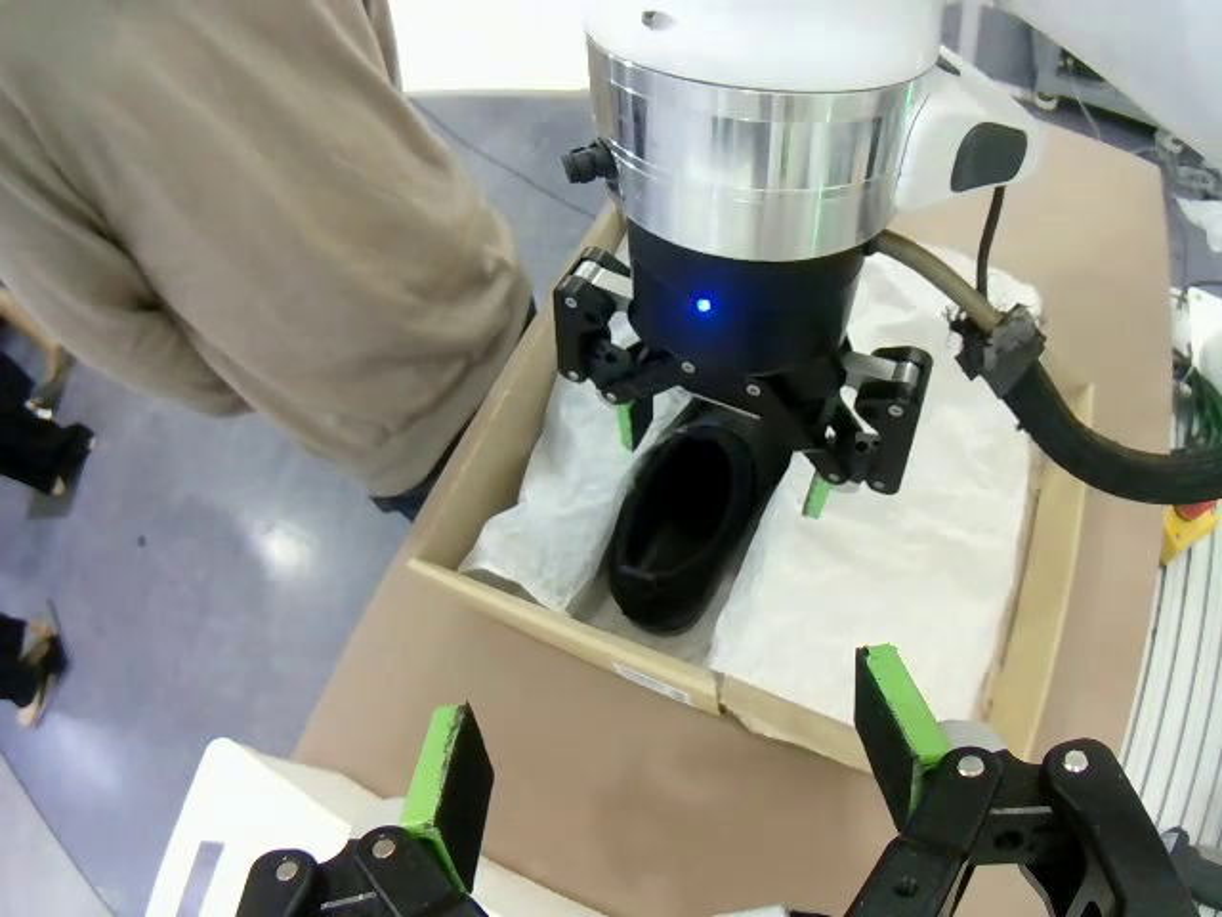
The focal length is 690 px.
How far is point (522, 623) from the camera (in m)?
0.422
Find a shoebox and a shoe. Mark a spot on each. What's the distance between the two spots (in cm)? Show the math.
Shoebox: at (482, 482), depth ≈ 48.9 cm
Shoe: at (715, 469), depth ≈ 47.1 cm
Gap across the image ≈ 16.3 cm
Depth gap = 48.9 − 47.1 = 1.8 cm
Distance = √(gap across the image² + depth gap²) = √(16.3² + 1.8²) = 16.4 cm
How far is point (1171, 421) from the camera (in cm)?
47.4
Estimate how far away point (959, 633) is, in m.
0.416
